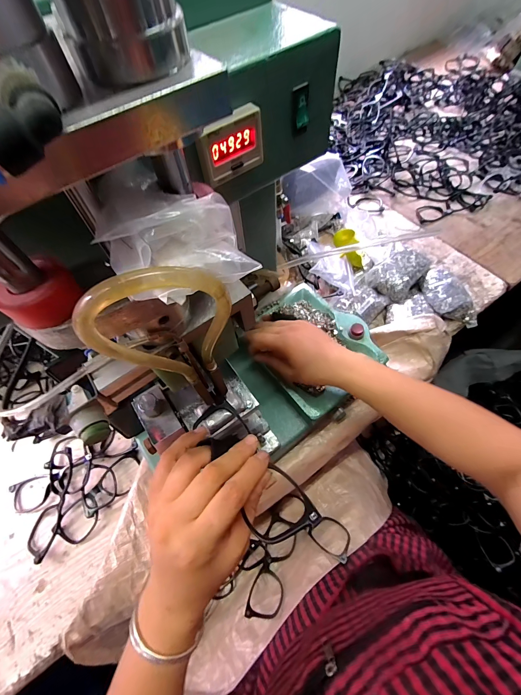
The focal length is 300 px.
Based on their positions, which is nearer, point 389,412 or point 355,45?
point 389,412

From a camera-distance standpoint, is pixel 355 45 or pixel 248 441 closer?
pixel 248 441

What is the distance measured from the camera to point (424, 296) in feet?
1.76

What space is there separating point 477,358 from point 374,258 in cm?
37.3

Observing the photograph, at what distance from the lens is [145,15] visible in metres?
0.10

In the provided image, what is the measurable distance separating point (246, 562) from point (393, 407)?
34.3 cm

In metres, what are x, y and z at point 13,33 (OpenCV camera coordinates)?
(-0.071, -0.090, 0.085)

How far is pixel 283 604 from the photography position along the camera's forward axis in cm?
41.3

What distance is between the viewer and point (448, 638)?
0.704ft

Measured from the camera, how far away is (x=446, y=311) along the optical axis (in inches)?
20.04

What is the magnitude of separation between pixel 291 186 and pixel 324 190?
3.40 inches

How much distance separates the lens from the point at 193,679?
41.8 cm

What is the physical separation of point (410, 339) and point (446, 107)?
87.0 centimetres

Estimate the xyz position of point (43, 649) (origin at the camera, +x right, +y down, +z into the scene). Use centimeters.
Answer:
(-26.1, 36.3, 35.7)

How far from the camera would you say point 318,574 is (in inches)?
16.71

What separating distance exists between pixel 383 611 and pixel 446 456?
0.547 feet

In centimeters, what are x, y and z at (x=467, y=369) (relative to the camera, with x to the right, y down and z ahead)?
(48.3, 5.1, 69.3)

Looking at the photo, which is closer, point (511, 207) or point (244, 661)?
point (244, 661)

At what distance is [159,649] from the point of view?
0.730 feet

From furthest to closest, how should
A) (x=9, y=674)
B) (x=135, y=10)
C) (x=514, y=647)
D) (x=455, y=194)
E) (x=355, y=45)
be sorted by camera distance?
(x=355, y=45) → (x=455, y=194) → (x=9, y=674) → (x=514, y=647) → (x=135, y=10)

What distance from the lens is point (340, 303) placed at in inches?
21.19

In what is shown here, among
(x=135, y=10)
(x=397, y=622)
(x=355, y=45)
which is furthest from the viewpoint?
(x=355, y=45)

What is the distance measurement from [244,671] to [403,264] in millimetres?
662
